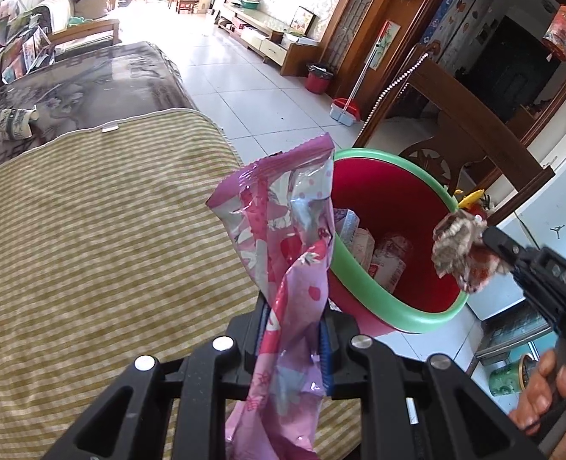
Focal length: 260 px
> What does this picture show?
A black gripper holds a pink and clear plastic wrapper in a tiled room, while another gripper at the right holds a crumpled wrapper near an open bin with a green rim.
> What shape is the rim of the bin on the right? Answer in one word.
Round
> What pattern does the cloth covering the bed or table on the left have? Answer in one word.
Striped
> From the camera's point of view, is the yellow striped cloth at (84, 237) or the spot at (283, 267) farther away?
The yellow striped cloth.
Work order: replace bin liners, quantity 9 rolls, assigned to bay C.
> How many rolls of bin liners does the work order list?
9 rolls
